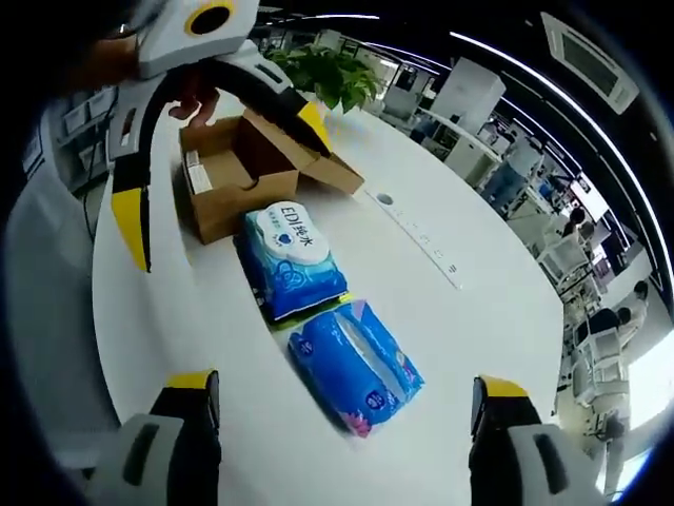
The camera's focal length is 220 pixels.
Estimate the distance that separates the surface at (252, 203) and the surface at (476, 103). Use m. 5.684
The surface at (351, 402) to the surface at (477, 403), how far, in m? 0.134
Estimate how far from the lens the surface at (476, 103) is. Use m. 3.265
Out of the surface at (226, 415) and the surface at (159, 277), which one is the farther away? surface at (159, 277)
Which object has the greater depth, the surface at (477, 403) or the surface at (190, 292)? surface at (190, 292)
